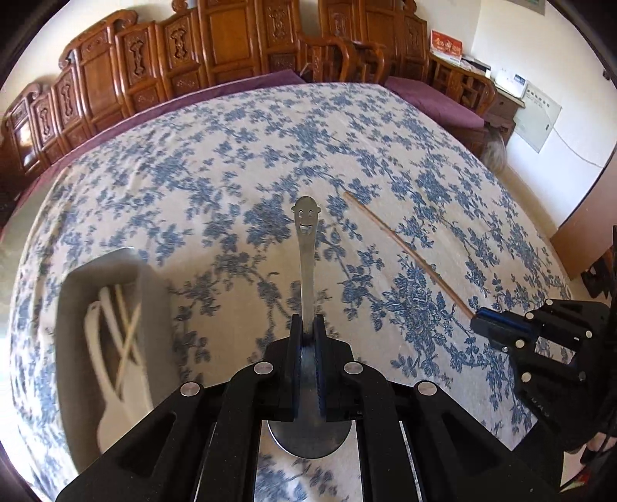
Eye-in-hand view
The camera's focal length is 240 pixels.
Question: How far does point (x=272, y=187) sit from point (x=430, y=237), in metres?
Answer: Best guess: 0.192 m.

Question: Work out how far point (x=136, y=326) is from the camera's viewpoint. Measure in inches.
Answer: Somewhere near 6.9 in.

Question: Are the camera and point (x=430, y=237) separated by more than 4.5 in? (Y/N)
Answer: Y

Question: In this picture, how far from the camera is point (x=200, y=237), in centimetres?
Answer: About 23.2 cm from the camera.

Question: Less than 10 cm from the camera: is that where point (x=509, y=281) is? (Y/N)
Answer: N

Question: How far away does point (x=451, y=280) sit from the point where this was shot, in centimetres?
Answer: Maybe 21.3 cm.

